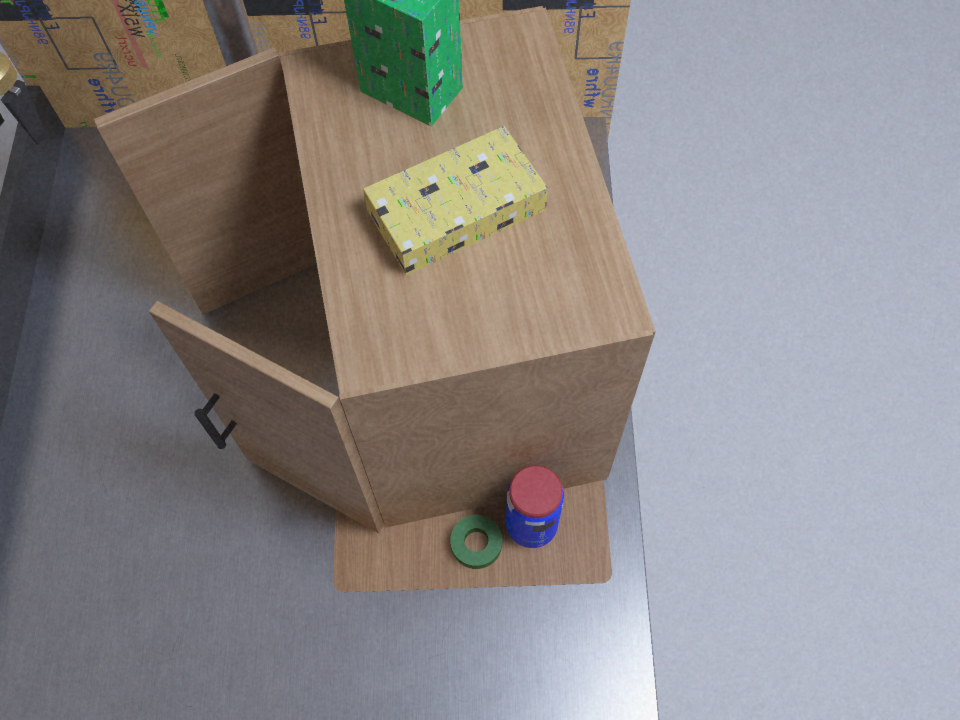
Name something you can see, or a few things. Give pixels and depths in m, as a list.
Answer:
- box (455,199): 0.970 m

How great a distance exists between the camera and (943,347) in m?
2.417

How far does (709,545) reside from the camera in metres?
2.209

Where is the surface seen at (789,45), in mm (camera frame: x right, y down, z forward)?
(904, -919, 2848)

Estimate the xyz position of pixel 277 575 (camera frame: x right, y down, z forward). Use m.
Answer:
(-0.267, 0.284, 1.286)

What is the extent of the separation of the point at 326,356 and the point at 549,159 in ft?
1.740

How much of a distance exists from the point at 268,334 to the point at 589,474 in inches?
20.34

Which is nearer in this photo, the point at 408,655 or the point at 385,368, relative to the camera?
the point at 385,368

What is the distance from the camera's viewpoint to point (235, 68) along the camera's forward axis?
43.31 inches

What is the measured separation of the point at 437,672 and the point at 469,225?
1.948ft

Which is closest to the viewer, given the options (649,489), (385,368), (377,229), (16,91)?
(385,368)

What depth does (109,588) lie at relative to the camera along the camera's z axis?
1282 mm

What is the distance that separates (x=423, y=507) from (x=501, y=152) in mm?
498

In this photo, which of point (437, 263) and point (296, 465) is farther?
point (296, 465)

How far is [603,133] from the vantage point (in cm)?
159.5

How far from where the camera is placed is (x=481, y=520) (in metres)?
1.295

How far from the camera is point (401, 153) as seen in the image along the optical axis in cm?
104.6

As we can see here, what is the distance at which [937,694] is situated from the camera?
2.064m
